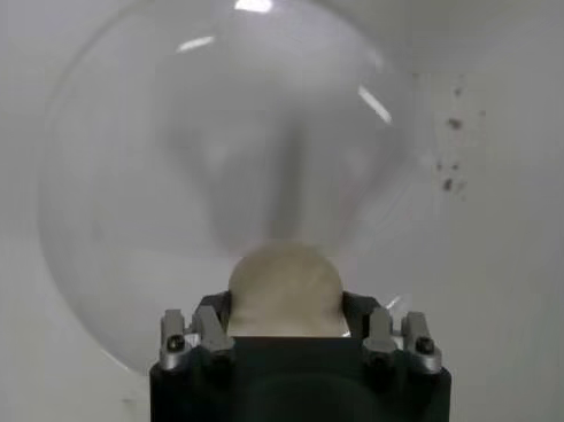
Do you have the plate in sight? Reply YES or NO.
YES
